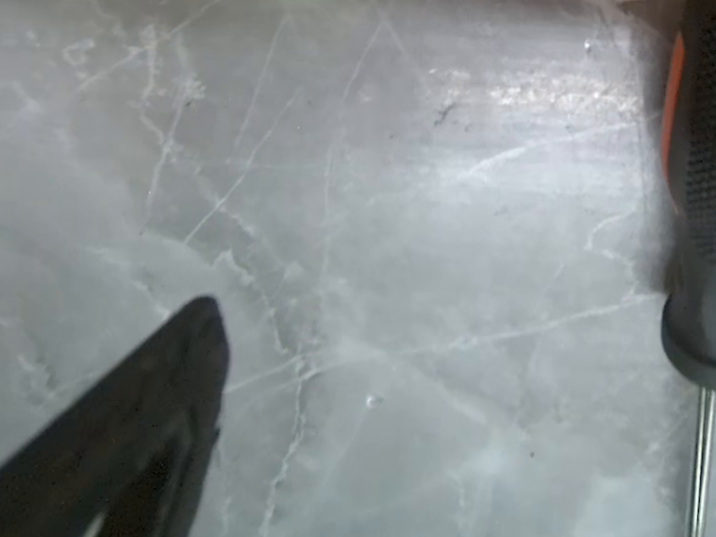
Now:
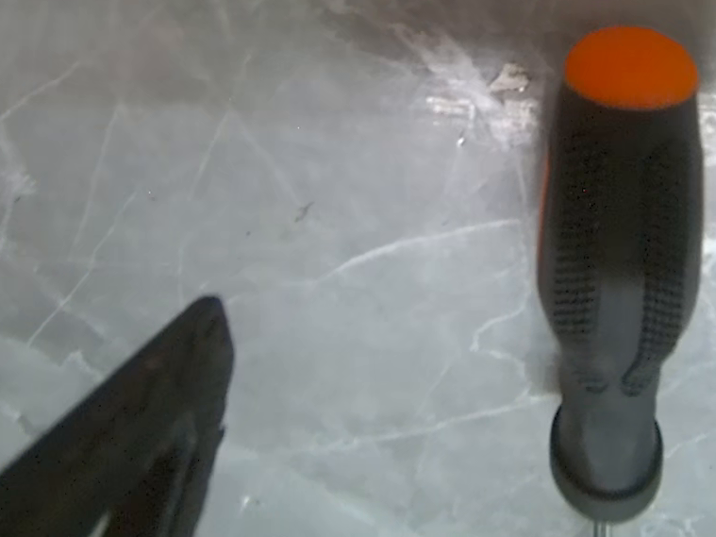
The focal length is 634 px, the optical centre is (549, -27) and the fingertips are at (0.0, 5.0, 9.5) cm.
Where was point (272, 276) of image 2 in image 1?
[409, 178]
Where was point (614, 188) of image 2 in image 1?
out of view
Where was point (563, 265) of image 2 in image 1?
[698, 137]
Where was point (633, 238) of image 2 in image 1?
out of view
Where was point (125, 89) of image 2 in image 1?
[293, 0]
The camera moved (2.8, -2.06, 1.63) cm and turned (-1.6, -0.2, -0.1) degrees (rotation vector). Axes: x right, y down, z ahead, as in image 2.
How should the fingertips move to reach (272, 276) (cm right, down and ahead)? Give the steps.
In image 1: (409, 178)
Lens distortion: small
Corrected for the turn = (409, 178) rotated by (1.6, 0.2, 0.1) degrees = (412, 158)
Parallax in x = 412 - 272 = 140 px
Pixels from centre = 412 - 549 = -137 px
Depth = (focal length * move right - pixels from centre * move ahead) / parallax = (634 * 2.8 - (-137) * 1.63) / 140 = (1775.2 - (-223.31)) / 140 = 1998.51 / 140 = 14.3 cm
Right of the camera ≈ -6.3 cm
Down from the camera ≈ 6.4 cm
Offset = (right, down, depth) - fingertips = (-6.3, 6.4, 14.3) - (0.0, 5.0, 9.5) = (-6.3, 1.4, 4.8) cm
Would the fingertips close on that exact spot? no
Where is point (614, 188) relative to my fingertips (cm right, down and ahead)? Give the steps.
In image 1: out of view, so can't triangulate
Depth ≈ 10.6 cm
Right of the camera ≈ 1.1 cm
Down from the camera ≈ 3.4 cm
Offset = (right, down, depth) - fingertips = (1.1, 3.4, 10.6) - (0.0, 5.0, 9.5) = (1.1, -1.6, 1.1) cm
Would the fingertips close on that exact spot? no
